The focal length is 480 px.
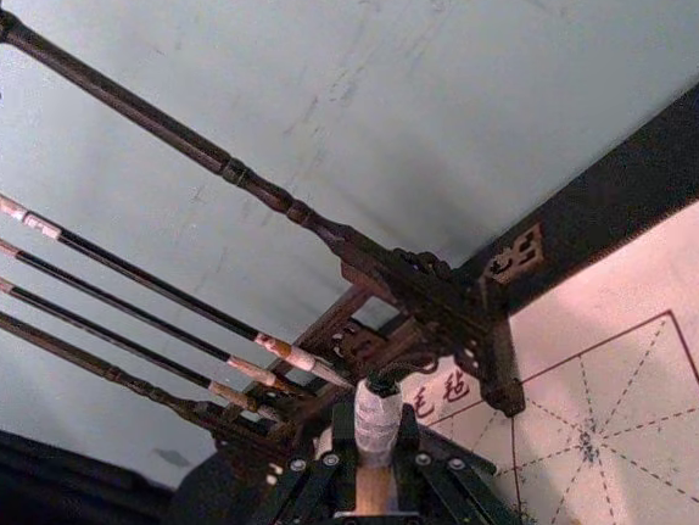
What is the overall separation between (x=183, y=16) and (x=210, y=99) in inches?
2.23

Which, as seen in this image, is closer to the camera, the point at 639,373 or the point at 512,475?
the point at 639,373

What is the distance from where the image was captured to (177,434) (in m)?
0.772

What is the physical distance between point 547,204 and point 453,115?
99mm

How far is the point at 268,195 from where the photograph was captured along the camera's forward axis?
25.6cm

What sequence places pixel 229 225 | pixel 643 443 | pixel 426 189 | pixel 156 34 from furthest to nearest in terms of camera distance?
pixel 229 225 → pixel 426 189 → pixel 156 34 → pixel 643 443

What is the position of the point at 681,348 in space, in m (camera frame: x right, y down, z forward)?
(0.147, 0.038, 0.210)

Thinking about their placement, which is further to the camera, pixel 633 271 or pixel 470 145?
pixel 470 145

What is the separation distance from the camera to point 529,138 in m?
0.331

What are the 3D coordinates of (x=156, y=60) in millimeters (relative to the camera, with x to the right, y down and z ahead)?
(-135, -141, 333)

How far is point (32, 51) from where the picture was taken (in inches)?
8.73

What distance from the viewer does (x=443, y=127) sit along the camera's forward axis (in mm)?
337

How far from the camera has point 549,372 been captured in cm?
26.8

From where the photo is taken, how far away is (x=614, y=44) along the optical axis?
28.3 centimetres

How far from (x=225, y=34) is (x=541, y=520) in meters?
0.335

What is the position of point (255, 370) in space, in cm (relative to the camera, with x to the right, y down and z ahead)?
(-6.9, 8.0, 35.2)

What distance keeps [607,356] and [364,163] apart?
8.37 inches

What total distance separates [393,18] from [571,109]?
13.0cm

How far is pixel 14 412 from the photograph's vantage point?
2.648 feet

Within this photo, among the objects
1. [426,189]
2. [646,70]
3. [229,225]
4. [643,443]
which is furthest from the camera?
[229,225]

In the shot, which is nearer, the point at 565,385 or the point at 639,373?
the point at 639,373

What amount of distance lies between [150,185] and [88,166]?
5.5 centimetres

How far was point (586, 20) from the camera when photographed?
0.906 ft
